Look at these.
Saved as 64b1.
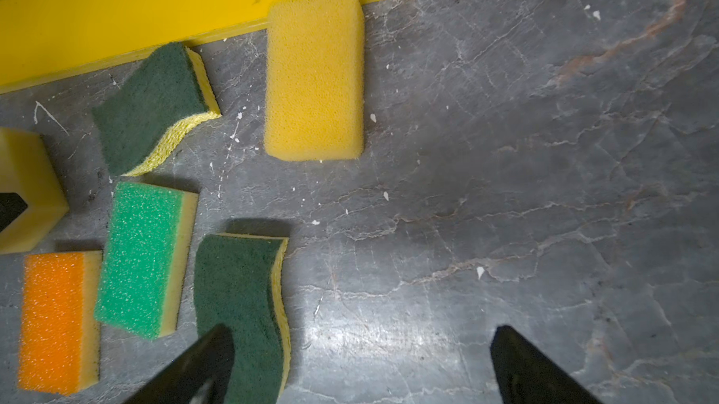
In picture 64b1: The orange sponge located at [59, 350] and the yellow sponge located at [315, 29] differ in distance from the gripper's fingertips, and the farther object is the orange sponge.
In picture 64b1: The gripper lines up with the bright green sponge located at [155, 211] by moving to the left.
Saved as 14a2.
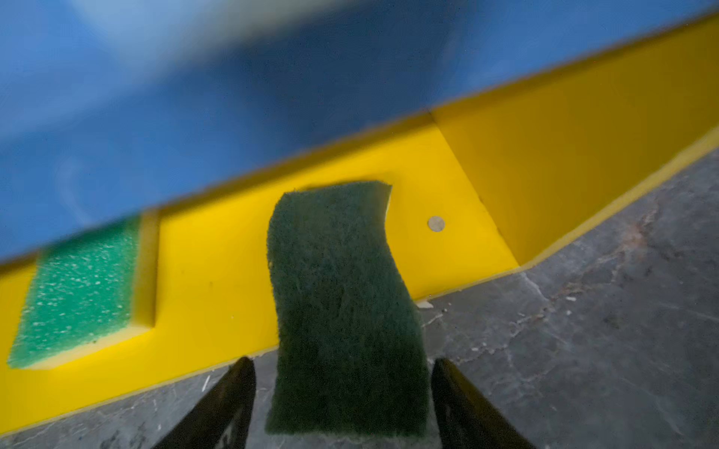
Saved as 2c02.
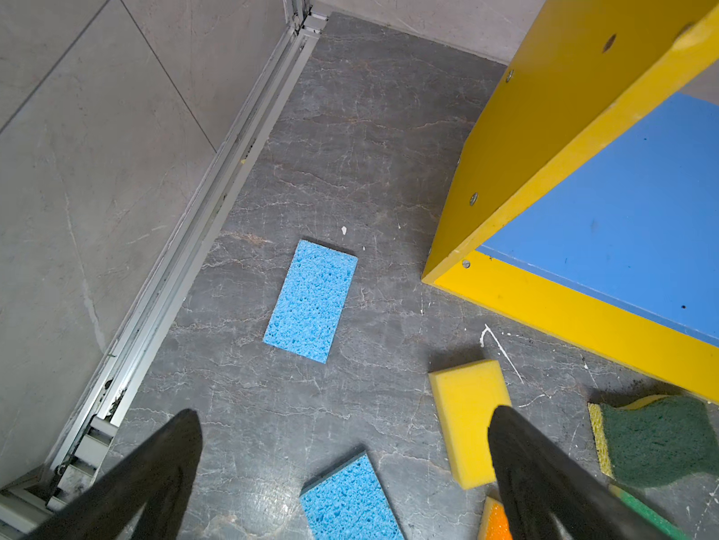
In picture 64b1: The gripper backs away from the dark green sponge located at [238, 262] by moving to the right.
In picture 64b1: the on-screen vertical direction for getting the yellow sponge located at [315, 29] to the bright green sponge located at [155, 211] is down
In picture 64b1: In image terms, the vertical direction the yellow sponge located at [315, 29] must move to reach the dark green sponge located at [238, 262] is down.
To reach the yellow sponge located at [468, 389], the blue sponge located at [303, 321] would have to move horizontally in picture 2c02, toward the right.
